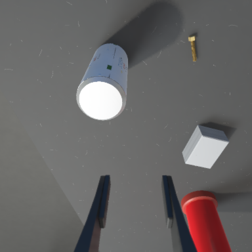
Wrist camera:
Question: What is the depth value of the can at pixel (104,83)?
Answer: 0.213 metres.

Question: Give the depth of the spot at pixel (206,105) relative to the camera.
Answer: 0.376 metres.

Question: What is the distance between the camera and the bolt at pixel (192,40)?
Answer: 0.303 metres.

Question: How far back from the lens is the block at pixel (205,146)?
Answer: 0.387 metres.

